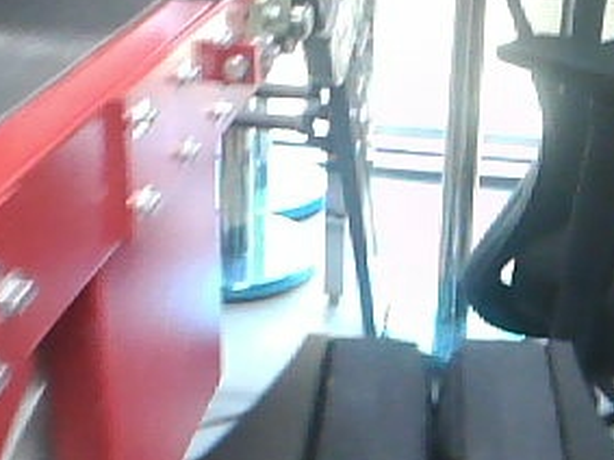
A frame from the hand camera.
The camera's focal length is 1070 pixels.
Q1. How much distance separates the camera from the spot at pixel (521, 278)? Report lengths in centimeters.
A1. 108cm

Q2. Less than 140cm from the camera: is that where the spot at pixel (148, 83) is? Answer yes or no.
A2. Yes

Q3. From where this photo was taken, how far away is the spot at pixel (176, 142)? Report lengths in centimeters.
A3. 70cm

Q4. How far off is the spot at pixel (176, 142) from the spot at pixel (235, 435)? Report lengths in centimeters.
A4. 61cm

